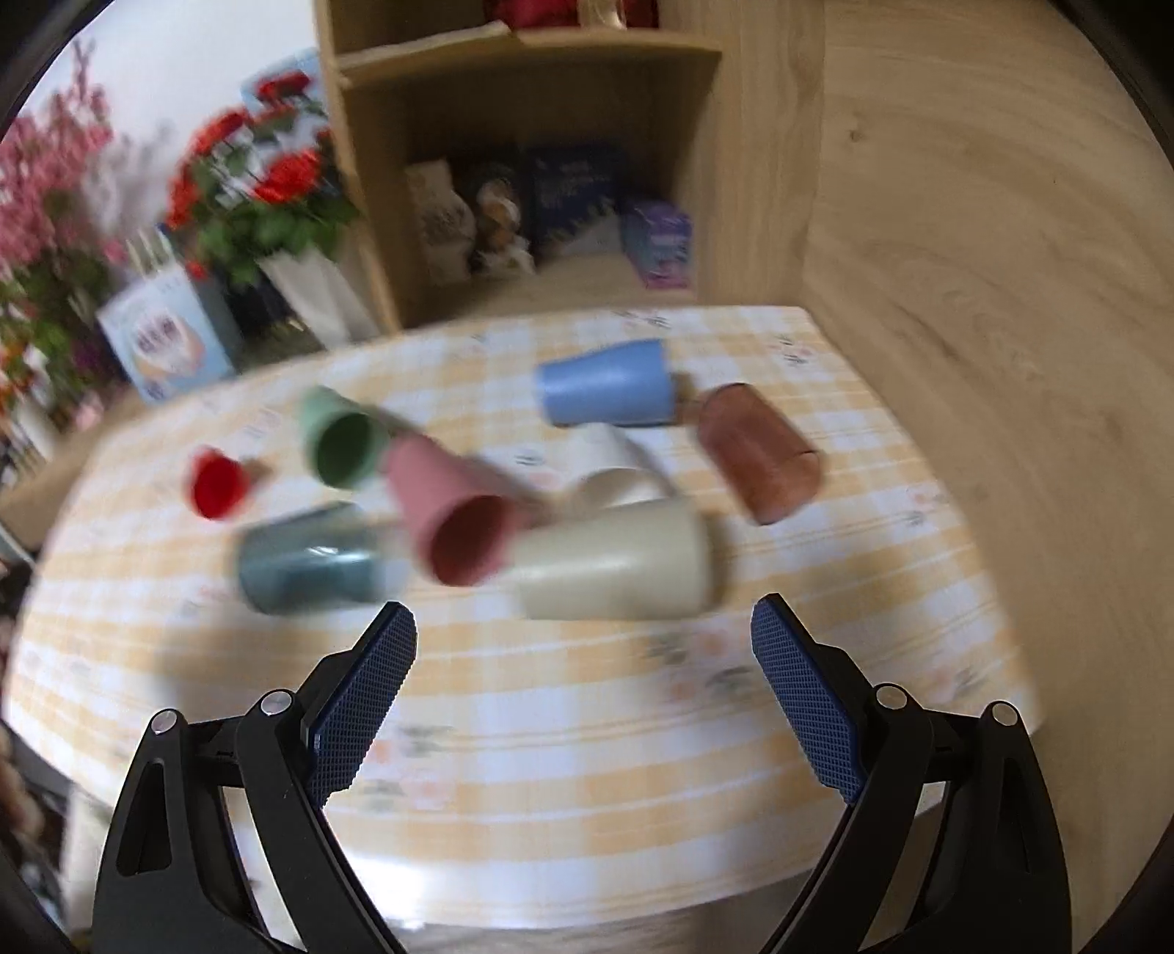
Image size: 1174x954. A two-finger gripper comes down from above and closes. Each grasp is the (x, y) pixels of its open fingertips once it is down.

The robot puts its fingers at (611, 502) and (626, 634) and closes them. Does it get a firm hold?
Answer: Yes

